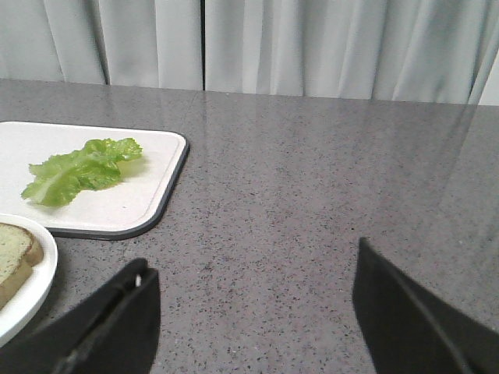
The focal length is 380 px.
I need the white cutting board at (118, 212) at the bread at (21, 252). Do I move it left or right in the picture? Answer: left
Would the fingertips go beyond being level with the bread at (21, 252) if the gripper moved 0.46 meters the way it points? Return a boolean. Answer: true
